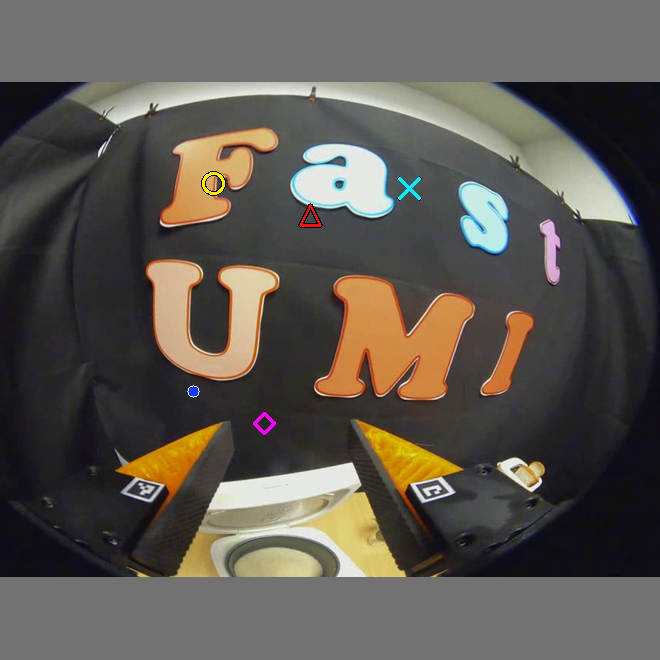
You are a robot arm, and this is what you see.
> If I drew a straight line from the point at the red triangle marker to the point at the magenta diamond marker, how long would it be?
Roughly 23.0 in.
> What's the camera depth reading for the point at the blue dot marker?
Roughly 21.7 in.
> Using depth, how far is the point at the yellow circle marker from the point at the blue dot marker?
Roughly 23.8 in.
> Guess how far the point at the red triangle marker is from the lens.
Roughly 18.9 in.
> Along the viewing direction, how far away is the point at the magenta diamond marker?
Roughly 22.7 in.
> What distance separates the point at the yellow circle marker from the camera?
Roughly 17.2 in.
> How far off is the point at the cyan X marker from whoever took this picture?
Roughly 19.2 in.
